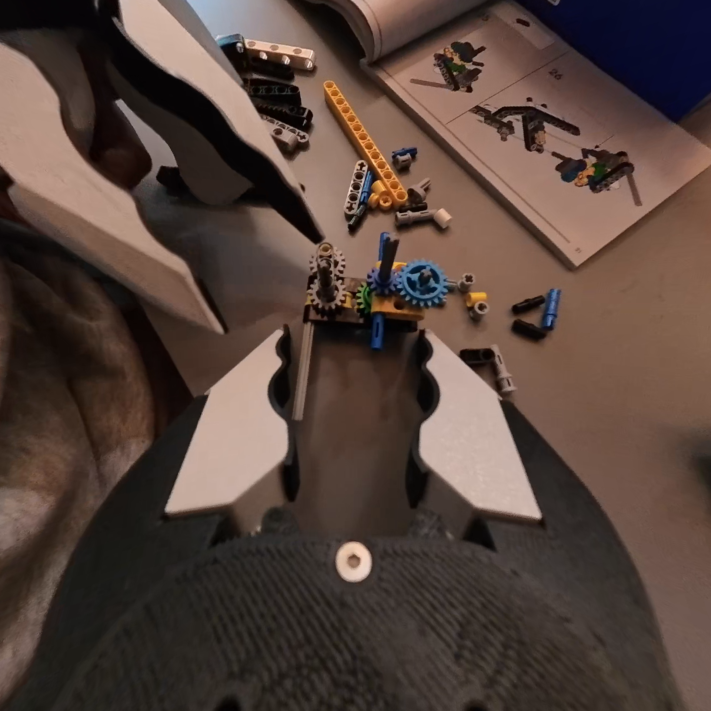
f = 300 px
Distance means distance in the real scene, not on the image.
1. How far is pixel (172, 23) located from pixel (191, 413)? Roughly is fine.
roughly 14 cm
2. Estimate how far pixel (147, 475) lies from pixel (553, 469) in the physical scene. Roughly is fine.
9 cm
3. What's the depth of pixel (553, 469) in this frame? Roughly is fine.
The depth is 7 cm.
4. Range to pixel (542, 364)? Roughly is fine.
15 cm or so.
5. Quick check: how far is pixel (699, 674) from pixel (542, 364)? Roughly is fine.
Around 13 cm, point to point.
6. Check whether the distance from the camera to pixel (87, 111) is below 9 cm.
No
